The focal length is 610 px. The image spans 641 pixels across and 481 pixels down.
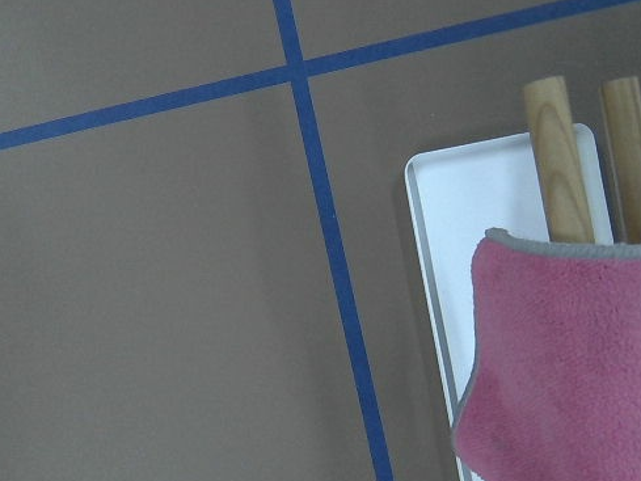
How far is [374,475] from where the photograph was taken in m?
0.357

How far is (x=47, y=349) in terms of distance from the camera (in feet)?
1.189

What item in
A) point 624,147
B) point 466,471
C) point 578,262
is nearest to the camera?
point 578,262

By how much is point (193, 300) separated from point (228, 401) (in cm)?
6.4

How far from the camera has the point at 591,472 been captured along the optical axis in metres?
0.224

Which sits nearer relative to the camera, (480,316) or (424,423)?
(480,316)

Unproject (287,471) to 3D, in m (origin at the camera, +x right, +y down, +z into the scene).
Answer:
(-0.019, 0.137, 0.358)

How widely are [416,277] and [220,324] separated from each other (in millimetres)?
119

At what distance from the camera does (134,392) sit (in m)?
0.361

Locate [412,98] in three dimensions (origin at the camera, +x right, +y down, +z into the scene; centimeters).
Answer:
(5.3, -8.3, 36.4)

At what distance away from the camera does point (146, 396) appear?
0.361m

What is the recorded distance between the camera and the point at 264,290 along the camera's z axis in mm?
361

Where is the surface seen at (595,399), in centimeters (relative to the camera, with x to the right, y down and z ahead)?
(9.8, 5.7, 22.1)

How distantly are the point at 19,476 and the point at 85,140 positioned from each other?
21.1 centimetres

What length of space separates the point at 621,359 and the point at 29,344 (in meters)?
0.319

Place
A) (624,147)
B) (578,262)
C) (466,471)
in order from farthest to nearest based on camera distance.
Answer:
(466,471) > (624,147) > (578,262)

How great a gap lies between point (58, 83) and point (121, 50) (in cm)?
4.4

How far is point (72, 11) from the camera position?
0.369 meters

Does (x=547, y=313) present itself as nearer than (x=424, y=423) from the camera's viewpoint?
Yes

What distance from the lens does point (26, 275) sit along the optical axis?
36.4cm

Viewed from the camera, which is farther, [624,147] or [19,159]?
[19,159]

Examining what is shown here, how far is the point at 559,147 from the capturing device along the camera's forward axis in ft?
0.735

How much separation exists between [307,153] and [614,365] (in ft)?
0.676
